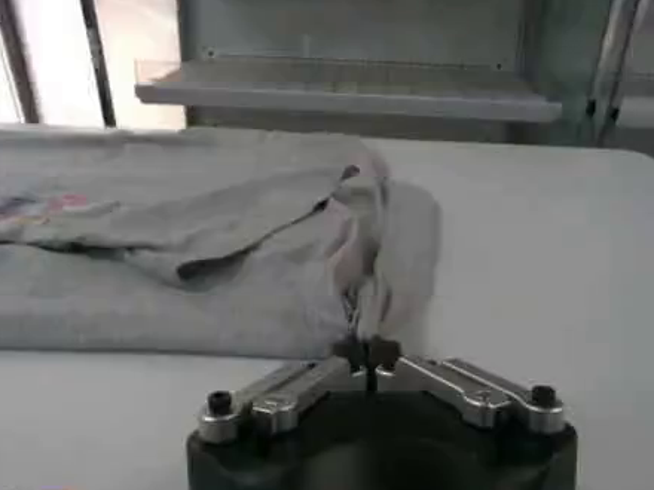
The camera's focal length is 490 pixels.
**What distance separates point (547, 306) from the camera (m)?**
0.262 m, roughly.

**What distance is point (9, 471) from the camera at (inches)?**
Roughly 6.9 in from the viewpoint.

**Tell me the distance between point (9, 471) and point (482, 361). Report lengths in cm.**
About 19.0 cm apart.

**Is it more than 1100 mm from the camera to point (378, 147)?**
No

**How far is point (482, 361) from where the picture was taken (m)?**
Around 0.225 m.

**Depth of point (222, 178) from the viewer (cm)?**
About 42.3 cm.

